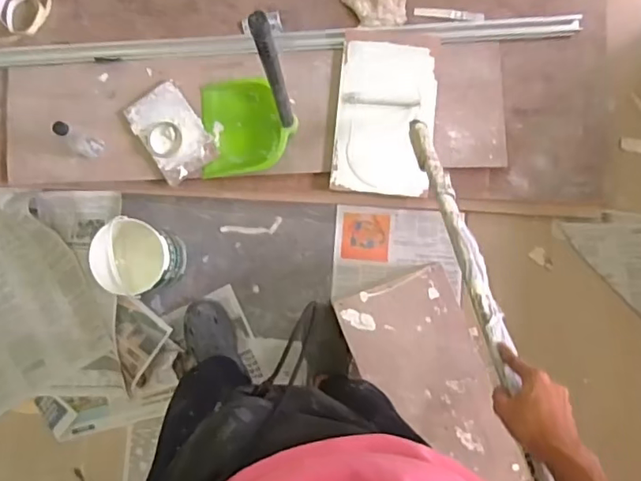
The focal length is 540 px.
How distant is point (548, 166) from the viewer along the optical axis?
4.434 feet

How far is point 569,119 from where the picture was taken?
1.338m

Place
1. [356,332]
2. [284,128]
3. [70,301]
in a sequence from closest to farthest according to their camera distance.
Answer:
[356,332]
[284,128]
[70,301]

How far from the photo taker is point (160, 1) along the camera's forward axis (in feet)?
4.619

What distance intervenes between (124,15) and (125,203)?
52.2cm

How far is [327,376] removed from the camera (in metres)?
1.254

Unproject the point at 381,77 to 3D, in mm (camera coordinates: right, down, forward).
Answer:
(146, -400, 1314)

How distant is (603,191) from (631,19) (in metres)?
0.477

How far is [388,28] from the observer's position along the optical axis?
1.343 meters

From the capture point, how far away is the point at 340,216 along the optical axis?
1.383m

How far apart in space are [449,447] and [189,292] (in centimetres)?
71.1

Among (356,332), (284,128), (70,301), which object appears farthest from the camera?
(70,301)

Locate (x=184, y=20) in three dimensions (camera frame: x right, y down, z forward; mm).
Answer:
(-365, -590, 1393)

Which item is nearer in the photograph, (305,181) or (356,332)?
(356,332)

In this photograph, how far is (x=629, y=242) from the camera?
1.367 meters

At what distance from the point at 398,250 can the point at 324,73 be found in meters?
0.482

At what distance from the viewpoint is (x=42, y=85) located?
1.371 m

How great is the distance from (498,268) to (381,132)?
1.469ft

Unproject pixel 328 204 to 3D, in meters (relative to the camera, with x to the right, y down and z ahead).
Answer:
(0.018, -0.093, 1.360)

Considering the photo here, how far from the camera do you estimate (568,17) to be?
1338 millimetres

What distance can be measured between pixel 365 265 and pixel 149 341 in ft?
1.899

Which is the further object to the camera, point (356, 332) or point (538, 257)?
point (538, 257)

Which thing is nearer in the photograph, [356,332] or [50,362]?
[356,332]
